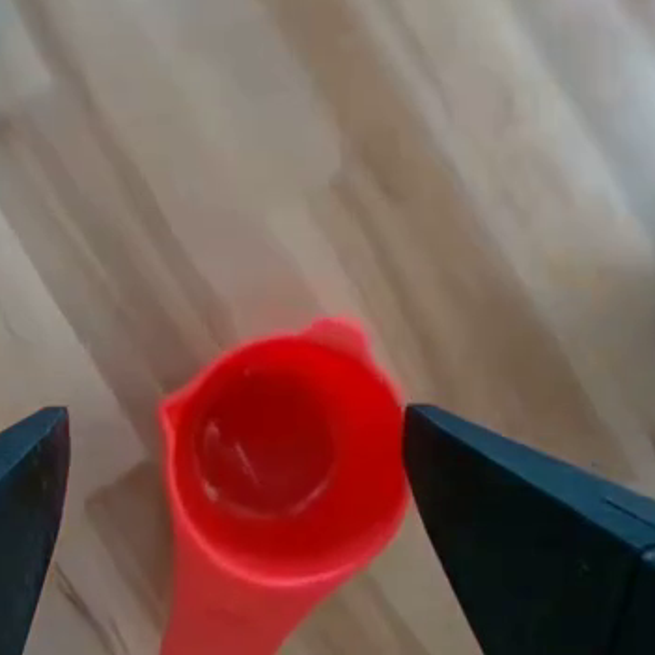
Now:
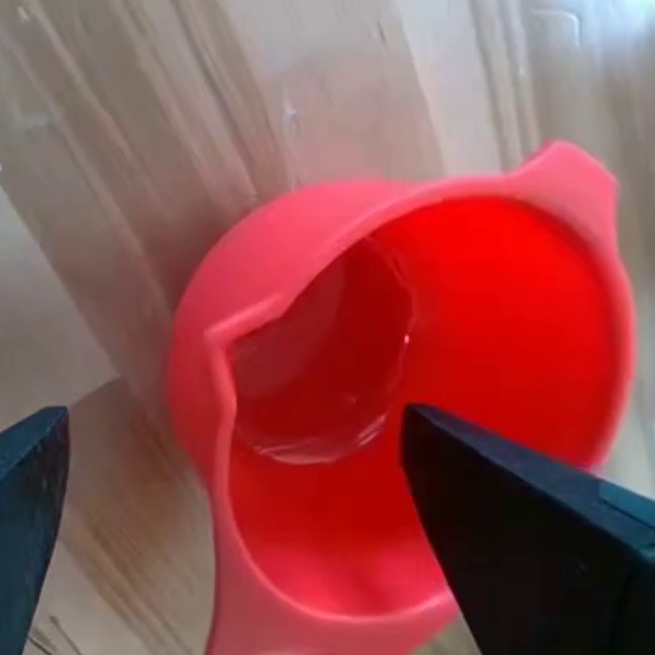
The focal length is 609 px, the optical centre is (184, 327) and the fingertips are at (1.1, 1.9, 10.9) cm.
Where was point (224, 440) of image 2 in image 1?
[170, 468]
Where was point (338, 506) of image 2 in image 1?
[280, 542]
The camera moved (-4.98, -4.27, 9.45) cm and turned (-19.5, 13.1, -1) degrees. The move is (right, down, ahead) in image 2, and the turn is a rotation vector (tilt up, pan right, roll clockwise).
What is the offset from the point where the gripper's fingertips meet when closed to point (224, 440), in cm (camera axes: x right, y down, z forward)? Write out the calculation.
In image 1: (170, 468)
Lens distortion: small
With the camera's turn undone = (170, 468) rotated by (19.5, -13.1, 1) degrees = (27, 257)
Parallax in x = 27 - 224 = -197 px
Pixels from centre = 27 - 184 = -157 px
Depth = (focal length * move right - pixels from centre * move ahead) / parallax = (609 * (-4.98) - (-157) * 9.45) / (-197) = (-3032.82 - (-1483.65)) / (-197) = -1549.17 / (-197) = 7.9 cm
Right of the camera = (x - centre x) * depth / focal length = (224 - 184) * 7.9 / 609 = 0.5 cm
Down from the camera = (y - centre y) * depth / focal length = (440 - 327) * 7.9 / 609 = 1.5 cm
Offset = (right, down, depth) - fingertips = (0.5, 1.5, 7.9) - (1.1, 1.9, 10.9) = (-0.6, -0.4, -3.0) cm
Would the fingertips close on that exact spot? maybe
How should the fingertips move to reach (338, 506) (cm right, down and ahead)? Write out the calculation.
In image 1: (280, 542)
Lens distortion: small
With the camera's turn undone = (280, 542) rotated by (19.5, -13.1, 1) degrees = (135, 325)
Parallax in x = 135 - 338 = -203 px
Pixels from centre = 135 - 184 = -49 px
Depth = (focal length * move right - pixels from centre * move ahead) / parallax = (609 * (-4.98) - (-49) * 9.45) / (-203) = (-3032.82 - (-463.05)) / (-203) = -2569.77 / (-203) = 12.7 cm
Right of the camera = (x - centre x) * depth / focal length = (338 - 184) * 12.7 / 609 = 3.2 cm
Down from the camera = (y - centre y) * depth / focal length = (506 - 327) * 12.7 / 609 = 3.7 cm
Offset = (right, down, depth) - fingertips = (3.2, 3.7, 12.7) - (1.1, 1.9, 10.9) = (2.1, 1.8, 1.8) cm
Would the fingertips close on that exact spot? no
